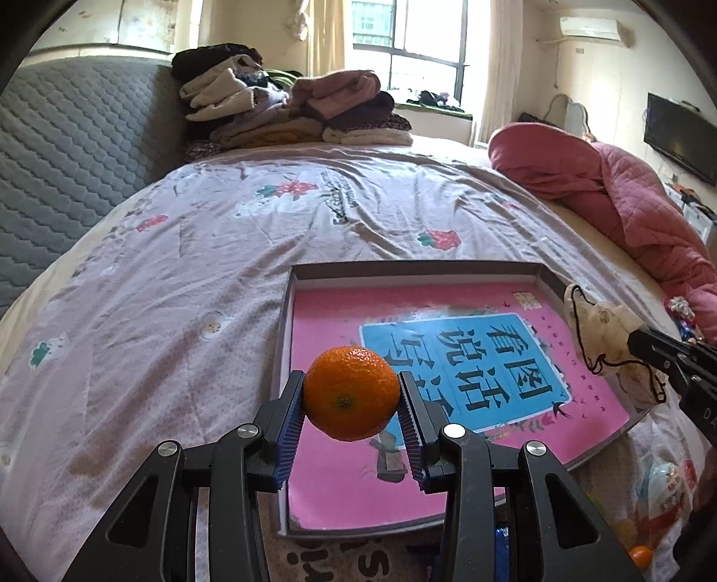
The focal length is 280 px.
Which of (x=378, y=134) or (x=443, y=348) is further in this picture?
(x=378, y=134)

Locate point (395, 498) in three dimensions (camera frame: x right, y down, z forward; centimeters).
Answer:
(2.3, 10.9, 12.9)

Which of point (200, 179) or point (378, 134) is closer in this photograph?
point (200, 179)

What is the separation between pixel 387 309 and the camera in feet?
0.833

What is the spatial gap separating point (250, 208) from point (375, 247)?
0.734 ft

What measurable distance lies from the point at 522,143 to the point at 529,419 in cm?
82.6

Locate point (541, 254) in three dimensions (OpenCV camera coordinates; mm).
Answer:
(295, -84, 358)

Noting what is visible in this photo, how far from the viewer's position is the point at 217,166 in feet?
2.079

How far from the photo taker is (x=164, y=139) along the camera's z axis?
71.7cm

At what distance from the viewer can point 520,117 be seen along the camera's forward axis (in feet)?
6.886

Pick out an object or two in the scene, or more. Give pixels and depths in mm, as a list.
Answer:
- bed (179, 278): 270 mm
- shallow grey tray (416, 268): 274 mm

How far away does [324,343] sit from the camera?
0.220m

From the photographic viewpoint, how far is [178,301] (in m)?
0.241

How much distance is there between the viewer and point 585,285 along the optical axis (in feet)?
1.004

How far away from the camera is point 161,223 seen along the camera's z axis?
14.81 inches

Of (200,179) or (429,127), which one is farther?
(429,127)

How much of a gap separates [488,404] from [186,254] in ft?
1.210

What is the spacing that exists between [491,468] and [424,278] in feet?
0.754
